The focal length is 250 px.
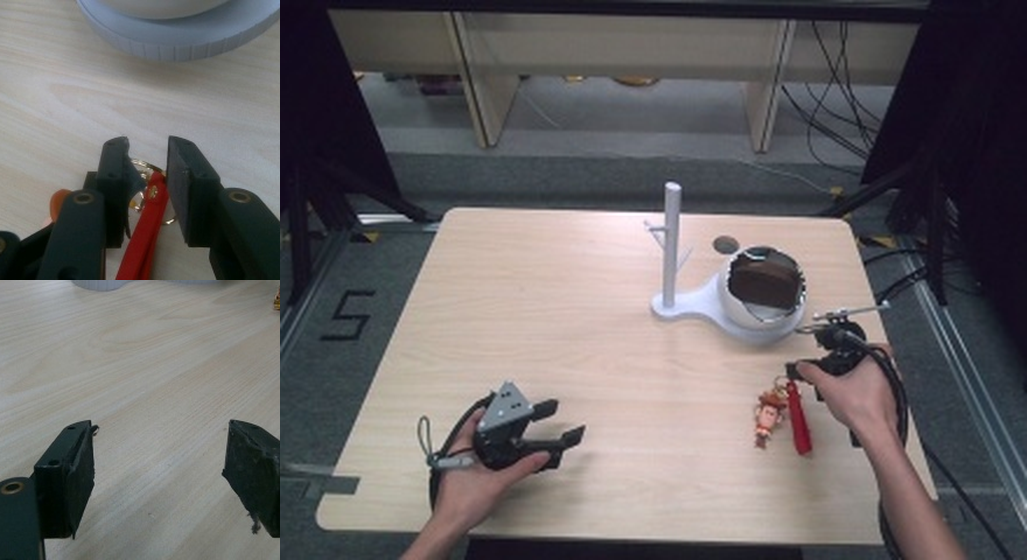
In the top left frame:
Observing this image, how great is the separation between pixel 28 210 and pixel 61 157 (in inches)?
1.59

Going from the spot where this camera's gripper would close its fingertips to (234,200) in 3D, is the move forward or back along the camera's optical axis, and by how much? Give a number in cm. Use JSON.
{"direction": "back", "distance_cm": 4.4}

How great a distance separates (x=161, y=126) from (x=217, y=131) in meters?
0.03

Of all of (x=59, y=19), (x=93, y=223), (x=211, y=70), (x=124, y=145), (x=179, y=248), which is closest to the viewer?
(x=93, y=223)

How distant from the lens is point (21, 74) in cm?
18.9

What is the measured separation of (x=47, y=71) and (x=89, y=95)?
41 millimetres

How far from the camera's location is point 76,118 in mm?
173

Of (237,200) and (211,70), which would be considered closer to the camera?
(237,200)

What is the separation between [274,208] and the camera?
0.468ft

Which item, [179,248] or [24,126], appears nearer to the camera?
[179,248]

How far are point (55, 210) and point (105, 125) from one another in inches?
2.65

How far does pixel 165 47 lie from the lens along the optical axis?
0.16 metres

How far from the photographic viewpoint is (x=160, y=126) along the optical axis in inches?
6.44

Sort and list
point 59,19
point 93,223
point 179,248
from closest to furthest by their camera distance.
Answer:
1. point 93,223
2. point 179,248
3. point 59,19

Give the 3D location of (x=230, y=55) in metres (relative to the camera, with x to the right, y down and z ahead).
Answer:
(0.059, -0.055, 0.169)

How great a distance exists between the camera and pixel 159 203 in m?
0.14

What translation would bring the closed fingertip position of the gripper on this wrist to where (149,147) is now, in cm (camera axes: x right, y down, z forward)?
(0.5, -0.2, 4.8)

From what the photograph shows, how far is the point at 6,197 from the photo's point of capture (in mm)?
167

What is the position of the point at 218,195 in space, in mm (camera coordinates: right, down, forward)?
(22, 15, 72)

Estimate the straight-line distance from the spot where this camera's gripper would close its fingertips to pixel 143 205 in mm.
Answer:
45

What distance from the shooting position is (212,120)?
6.28 inches

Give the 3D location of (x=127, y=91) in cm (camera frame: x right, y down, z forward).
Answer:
(-0.9, -3.3, 17.3)

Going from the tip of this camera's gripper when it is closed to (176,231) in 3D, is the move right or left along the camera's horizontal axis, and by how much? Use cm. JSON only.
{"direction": "right", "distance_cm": 2.0}

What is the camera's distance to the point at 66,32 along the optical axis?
19.3cm

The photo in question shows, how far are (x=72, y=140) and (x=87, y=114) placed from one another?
0.066ft

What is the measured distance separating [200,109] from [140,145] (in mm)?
44
